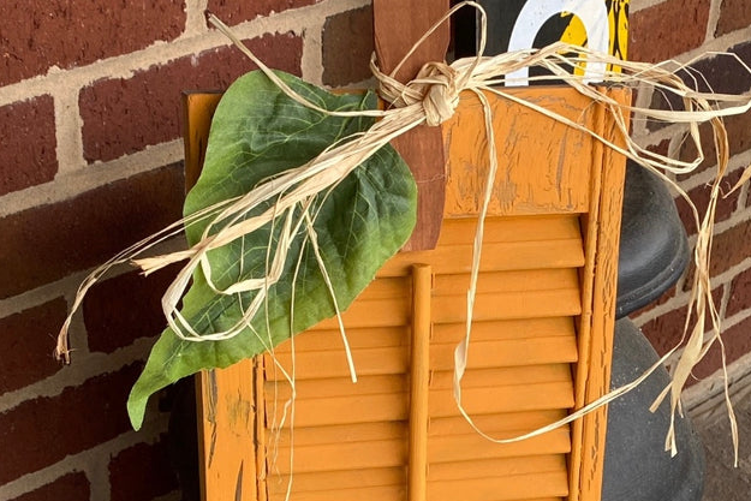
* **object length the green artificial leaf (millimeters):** 194
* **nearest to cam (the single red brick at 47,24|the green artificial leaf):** green artificial leaf
